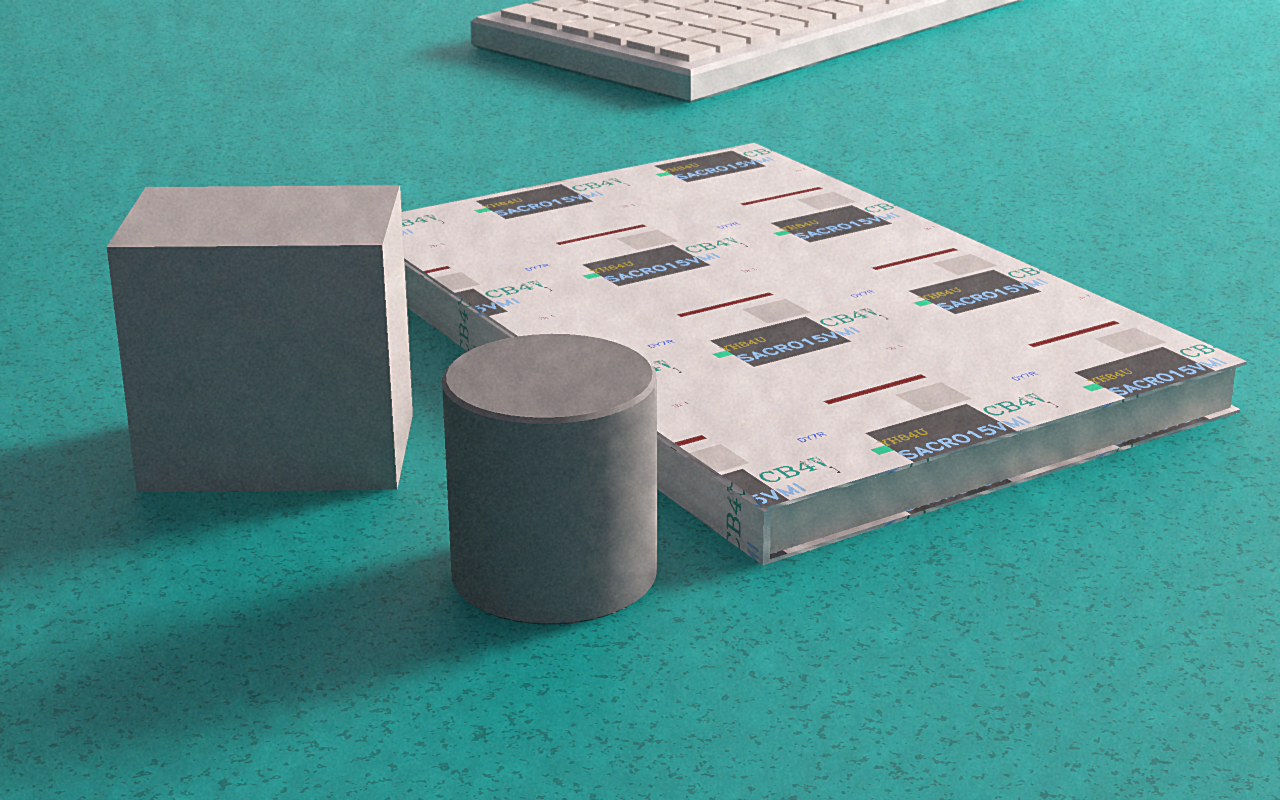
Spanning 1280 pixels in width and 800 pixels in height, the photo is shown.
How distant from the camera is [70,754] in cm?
38.9

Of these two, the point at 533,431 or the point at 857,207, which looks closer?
the point at 533,431

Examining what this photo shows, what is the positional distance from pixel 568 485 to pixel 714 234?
0.693ft

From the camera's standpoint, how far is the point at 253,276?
468 mm

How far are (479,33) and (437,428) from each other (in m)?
0.385

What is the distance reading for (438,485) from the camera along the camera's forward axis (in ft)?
1.619

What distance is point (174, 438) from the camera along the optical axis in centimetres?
48.5

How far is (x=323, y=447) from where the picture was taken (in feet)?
1.596

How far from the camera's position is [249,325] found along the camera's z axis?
47.3cm

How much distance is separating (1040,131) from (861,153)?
76mm

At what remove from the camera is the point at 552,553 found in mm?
425

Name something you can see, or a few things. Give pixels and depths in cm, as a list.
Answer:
- cylinder (551, 477): 41.7 cm
- block (264, 337): 47.4 cm

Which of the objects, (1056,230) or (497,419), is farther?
(1056,230)

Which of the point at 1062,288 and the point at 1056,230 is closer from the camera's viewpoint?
the point at 1062,288

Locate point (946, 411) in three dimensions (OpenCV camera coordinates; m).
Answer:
(0.076, 0.003, 0.497)

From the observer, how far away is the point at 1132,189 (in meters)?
0.699

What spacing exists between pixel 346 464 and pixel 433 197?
0.222 m

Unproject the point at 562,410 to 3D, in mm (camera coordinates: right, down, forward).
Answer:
(-16, 2, 415)
